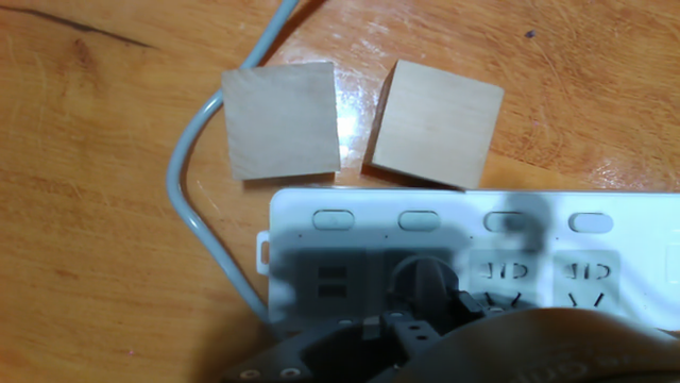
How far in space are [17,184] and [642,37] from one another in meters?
0.347

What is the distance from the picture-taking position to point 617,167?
0.889 ft

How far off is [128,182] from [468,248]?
0.587ft

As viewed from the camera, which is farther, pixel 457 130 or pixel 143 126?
pixel 143 126

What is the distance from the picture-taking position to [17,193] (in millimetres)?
252

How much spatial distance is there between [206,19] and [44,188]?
0.123 metres

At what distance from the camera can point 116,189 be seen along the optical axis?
25.5cm

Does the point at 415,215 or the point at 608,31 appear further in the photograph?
the point at 608,31

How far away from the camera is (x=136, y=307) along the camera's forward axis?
0.847 ft

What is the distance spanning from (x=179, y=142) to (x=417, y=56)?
0.135 meters

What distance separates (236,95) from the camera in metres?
0.208

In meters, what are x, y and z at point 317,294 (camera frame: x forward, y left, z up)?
(0.212, 0.013, -0.044)

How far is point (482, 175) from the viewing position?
0.266 m

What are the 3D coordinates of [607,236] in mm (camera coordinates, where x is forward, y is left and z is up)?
(238, -128, -21)

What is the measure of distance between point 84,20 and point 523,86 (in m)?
0.236

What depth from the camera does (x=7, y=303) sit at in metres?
0.254

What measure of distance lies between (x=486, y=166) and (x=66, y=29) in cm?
23.4

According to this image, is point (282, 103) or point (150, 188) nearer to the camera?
point (282, 103)

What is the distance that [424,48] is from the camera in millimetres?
262

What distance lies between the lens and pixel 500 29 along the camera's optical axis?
0.264 m

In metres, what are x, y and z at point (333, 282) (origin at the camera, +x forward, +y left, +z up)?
(0.211, 0.006, -0.039)
